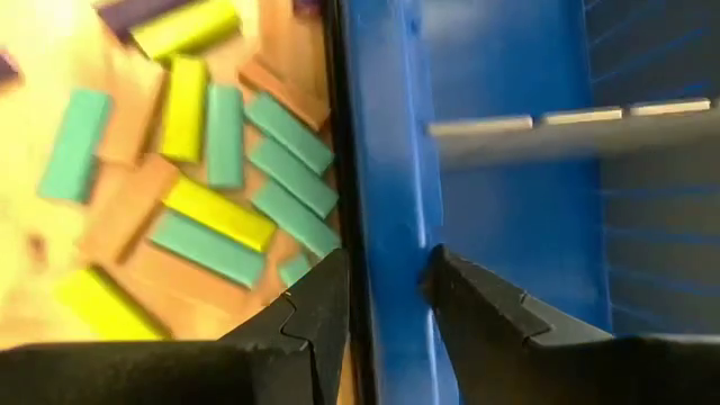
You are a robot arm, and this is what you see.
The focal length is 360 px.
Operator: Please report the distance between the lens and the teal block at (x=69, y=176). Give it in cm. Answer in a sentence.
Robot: The estimated depth of the teal block at (x=69, y=176) from the camera is 23.3 cm.
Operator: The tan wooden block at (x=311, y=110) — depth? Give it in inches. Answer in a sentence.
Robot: The tan wooden block at (x=311, y=110) sits 11.7 in from the camera.
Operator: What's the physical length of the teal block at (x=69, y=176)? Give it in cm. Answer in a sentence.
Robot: The physical length of the teal block at (x=69, y=176) comes to roughly 7.5 cm.
